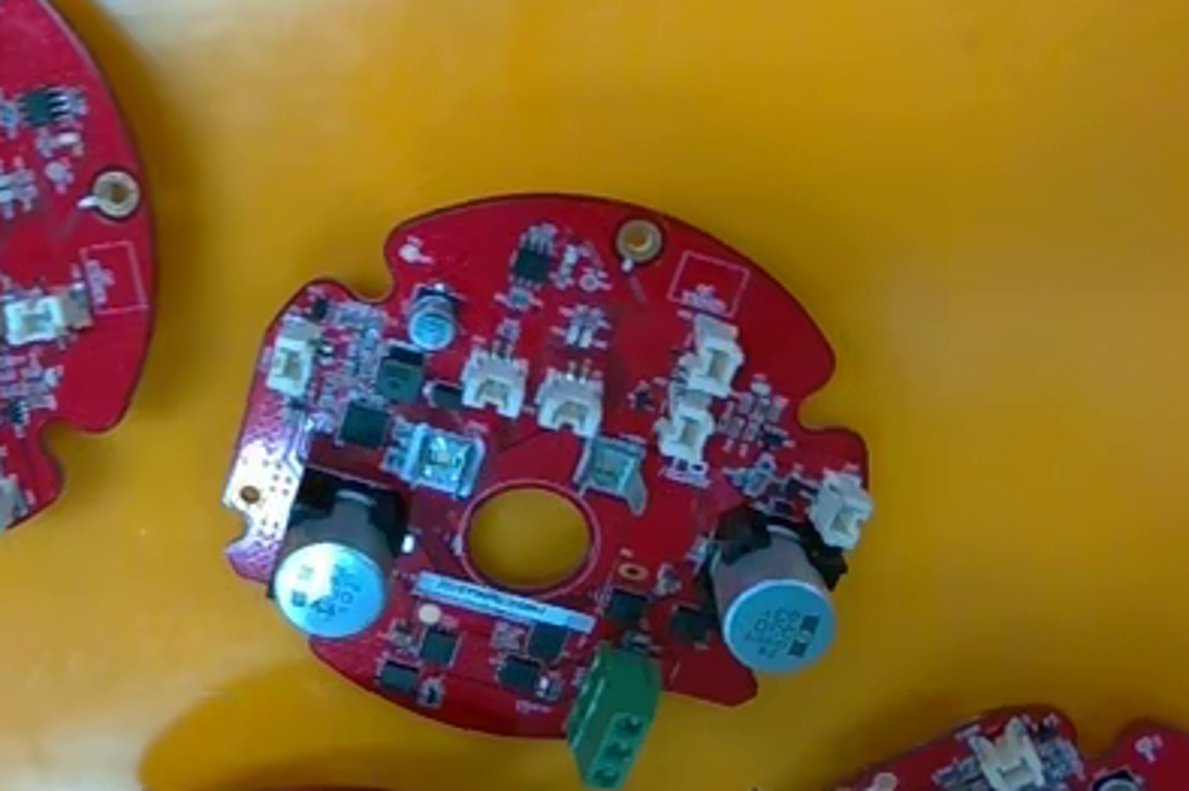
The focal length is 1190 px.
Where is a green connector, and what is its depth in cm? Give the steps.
Pixel: (614, 710)
Endpoints: (587, 782), (636, 652)
Size in the image = sqrt((636 - 587)**2 + (782 - 652)**2) = 139 px
Physical size ~ 2.0 cm
Depth = focal length * physical size / size in the image = 1190 * 2.0 / 139 = 17.1 cm
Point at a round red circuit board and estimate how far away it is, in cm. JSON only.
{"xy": [577, 348], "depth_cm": 16.8}
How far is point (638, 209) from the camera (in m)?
0.162
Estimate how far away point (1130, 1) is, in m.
0.172
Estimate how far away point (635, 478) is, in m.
0.171
